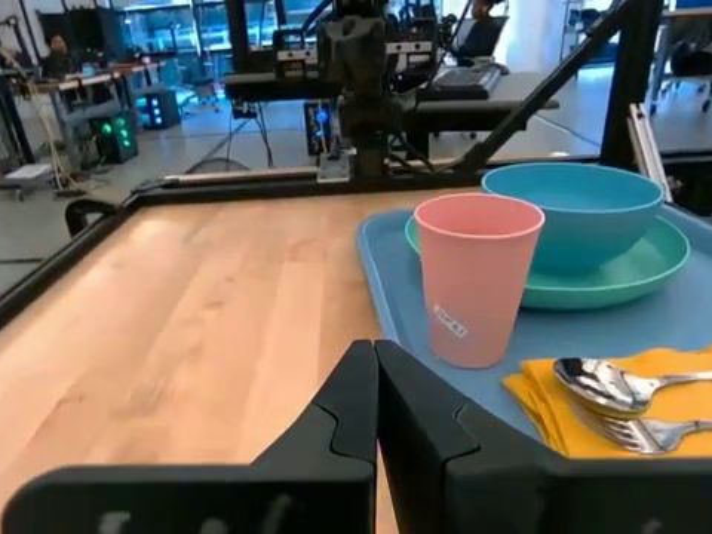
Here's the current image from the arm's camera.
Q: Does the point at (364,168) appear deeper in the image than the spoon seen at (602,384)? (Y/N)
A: Y
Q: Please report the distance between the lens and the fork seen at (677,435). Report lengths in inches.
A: Estimated at 11 inches.
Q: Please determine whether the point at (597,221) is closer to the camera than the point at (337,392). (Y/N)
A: N
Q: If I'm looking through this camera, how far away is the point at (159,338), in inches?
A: About 16 inches from the camera.
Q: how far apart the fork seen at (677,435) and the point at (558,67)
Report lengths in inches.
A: They're about 22 inches apart.
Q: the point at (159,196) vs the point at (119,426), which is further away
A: Farther: the point at (159,196)
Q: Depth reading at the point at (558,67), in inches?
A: It's roughly 27 inches from the lens.
